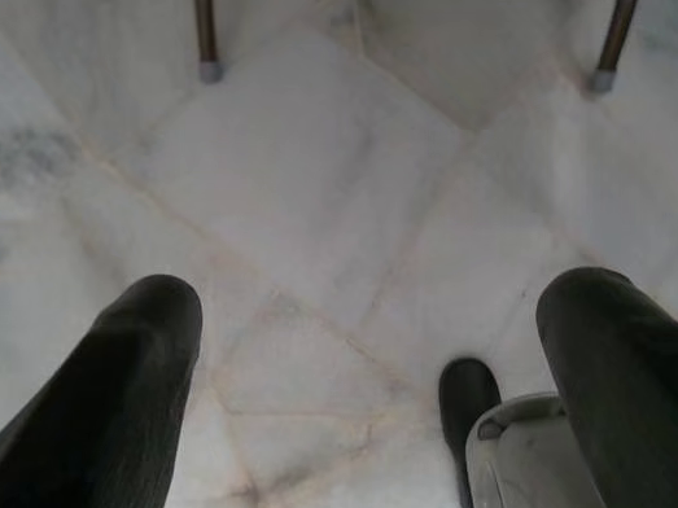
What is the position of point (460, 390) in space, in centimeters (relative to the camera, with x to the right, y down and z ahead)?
(13.1, 14.7, 56.0)

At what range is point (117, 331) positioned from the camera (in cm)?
7.7

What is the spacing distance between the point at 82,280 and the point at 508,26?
1.913ft

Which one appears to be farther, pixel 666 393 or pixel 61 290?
pixel 61 290

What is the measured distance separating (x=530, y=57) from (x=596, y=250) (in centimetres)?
23.4

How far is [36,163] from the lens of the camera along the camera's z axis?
25.02 inches

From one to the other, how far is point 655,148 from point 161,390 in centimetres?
66.4

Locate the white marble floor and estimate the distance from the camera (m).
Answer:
(344, 223), 0.608 m

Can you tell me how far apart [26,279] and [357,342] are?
40.4 cm

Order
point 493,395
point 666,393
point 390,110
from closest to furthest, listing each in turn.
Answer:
1. point 666,393
2. point 493,395
3. point 390,110

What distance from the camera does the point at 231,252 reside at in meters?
0.612

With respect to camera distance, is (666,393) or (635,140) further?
(635,140)

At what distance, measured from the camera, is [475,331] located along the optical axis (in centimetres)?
59.0

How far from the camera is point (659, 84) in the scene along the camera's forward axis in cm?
60.4

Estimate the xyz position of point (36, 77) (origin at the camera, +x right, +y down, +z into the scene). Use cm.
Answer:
(-37.1, -21.7, 64.5)

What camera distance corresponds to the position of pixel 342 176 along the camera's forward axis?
0.613 m

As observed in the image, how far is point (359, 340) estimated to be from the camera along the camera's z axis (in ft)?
1.952

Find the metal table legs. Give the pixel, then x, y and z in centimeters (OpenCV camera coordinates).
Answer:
[208, 23], at (-14.2, -24.9, 57.6)

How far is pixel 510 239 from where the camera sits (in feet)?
1.958
